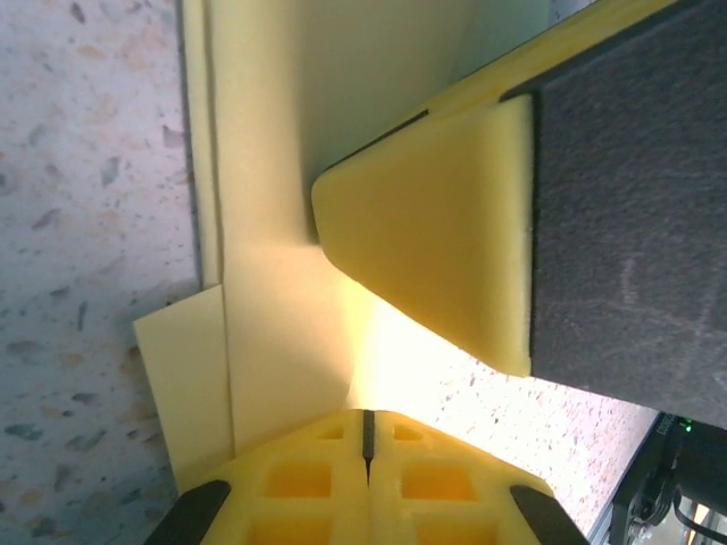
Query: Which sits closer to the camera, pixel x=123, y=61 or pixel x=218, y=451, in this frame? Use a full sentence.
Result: Comparing how far pixel x=123, y=61 and pixel x=218, y=451 are from the camera, the nearer is pixel x=123, y=61.
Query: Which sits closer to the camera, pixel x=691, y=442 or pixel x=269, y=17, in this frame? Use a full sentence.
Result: Comparing how far pixel x=691, y=442 and pixel x=269, y=17 are from the camera, the nearer is pixel x=269, y=17.
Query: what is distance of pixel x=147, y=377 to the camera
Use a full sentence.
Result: The depth of pixel x=147, y=377 is 63 millimetres.
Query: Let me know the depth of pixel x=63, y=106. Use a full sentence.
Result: The image puts pixel x=63, y=106 at a depth of 50 millimetres.
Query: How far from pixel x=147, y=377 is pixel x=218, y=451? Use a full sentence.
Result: The distance of pixel x=218, y=451 from pixel x=147, y=377 is about 20 millimetres.
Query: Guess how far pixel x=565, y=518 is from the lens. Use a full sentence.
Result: From where the picture was taken, pixel x=565, y=518 is about 56 millimetres away.
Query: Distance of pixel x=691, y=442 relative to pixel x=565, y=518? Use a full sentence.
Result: A straight line from pixel x=565, y=518 to pixel x=691, y=442 would be 377 millimetres long.
